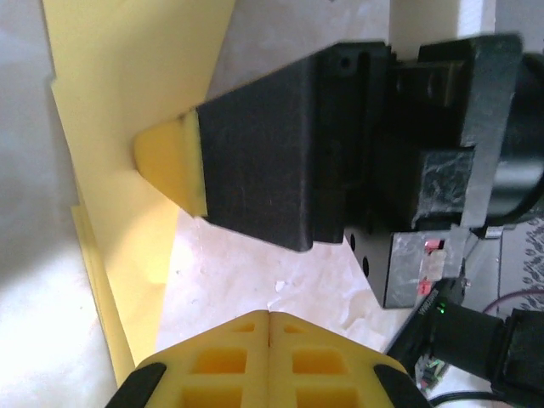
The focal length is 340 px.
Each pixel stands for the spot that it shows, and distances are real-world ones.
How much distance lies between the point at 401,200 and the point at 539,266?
0.645m

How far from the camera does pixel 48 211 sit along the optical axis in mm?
108

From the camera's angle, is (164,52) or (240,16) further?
(240,16)

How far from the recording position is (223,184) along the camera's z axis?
10.1 cm

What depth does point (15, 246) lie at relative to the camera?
0.103 metres

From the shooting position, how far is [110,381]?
130 millimetres

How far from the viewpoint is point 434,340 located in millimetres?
339

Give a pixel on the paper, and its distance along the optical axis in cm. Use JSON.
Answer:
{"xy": [127, 76], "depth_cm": 12.0}

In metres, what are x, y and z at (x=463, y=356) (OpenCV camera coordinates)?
(0.190, 0.144, 0.319)

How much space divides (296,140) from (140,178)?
6.6 cm

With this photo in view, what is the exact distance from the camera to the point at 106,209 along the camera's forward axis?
0.397ft

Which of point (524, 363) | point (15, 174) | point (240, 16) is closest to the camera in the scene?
point (15, 174)

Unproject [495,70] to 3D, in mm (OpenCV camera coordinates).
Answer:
(46, -28, 67)

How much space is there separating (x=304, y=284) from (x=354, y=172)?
4.70 inches

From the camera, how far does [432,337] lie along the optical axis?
1.112 feet

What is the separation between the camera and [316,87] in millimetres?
94

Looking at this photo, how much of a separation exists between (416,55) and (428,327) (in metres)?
0.322

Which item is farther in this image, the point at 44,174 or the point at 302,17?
the point at 302,17
